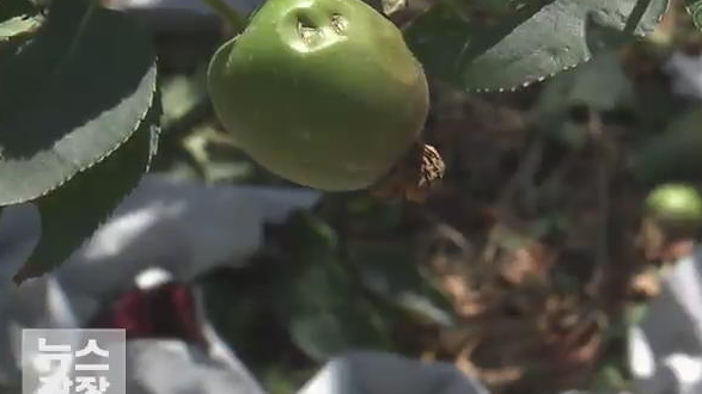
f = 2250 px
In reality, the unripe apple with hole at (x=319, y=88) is 4 cm wide.
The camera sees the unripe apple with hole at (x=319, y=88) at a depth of 42 cm.
